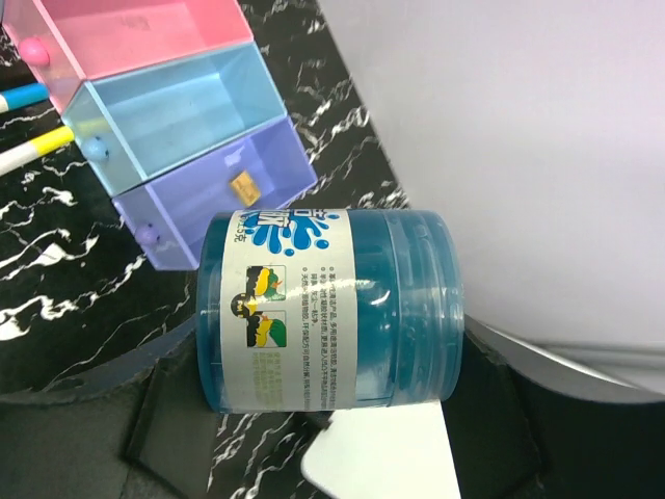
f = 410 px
> Determine the physical width of the white label @ [289, 306].
A: 1.7 cm
B: 3.4 cm
C: 0.8 cm
B
> Give the true size of the white label @ [289, 306] along its longest axis.
A: 5.6 cm
B: 2.7 cm
A
> The blue-capped marker — depth?
A: 59.2 cm
B: 31.1 cm
B
> What distance separates the light blue end bin @ [143, 122] from the camera?
A: 37.3 cm
B: 68.8 cm
A
> Estimate the camera's range to the white label @ [289, 306].
A: 10.3 cm
B: 18.1 cm
A
